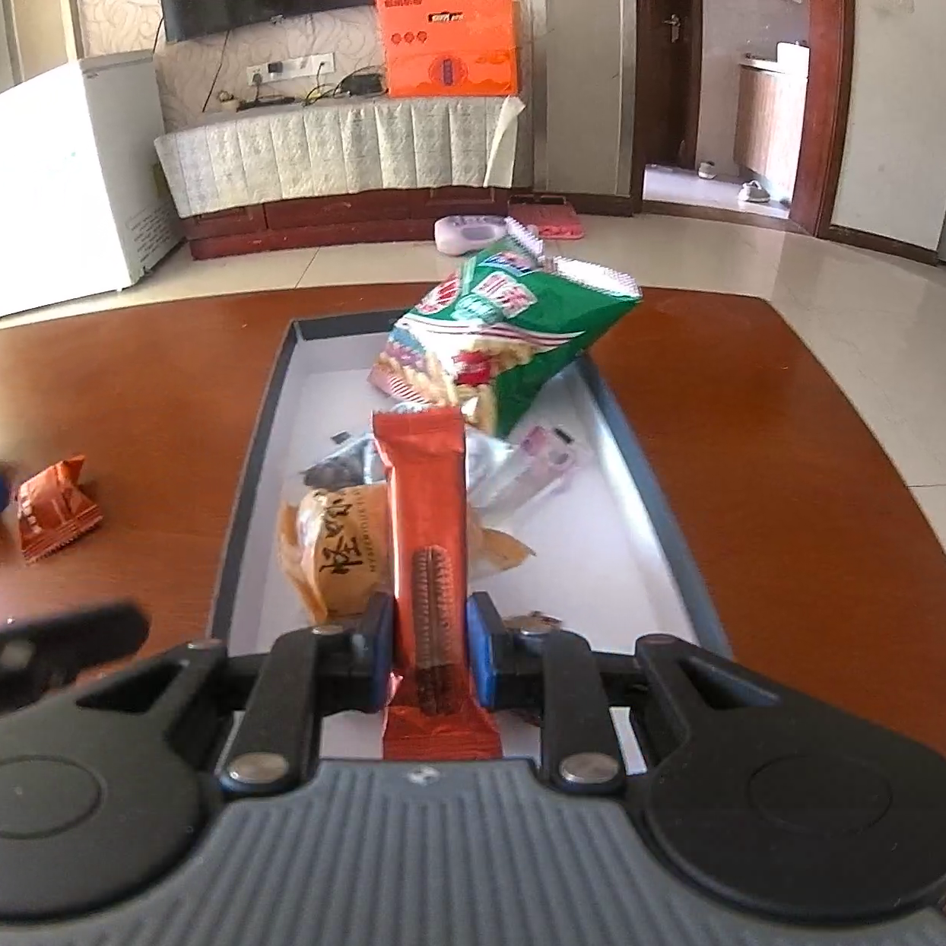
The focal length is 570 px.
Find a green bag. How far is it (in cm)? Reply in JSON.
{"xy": [515, 314], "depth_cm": 26.7}
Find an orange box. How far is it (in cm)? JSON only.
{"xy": [444, 46], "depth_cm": 132.7}
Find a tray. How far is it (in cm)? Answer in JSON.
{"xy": [613, 568], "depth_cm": 23.1}
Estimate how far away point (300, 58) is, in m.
1.676
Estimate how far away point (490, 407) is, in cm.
27.8
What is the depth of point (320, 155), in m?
1.592
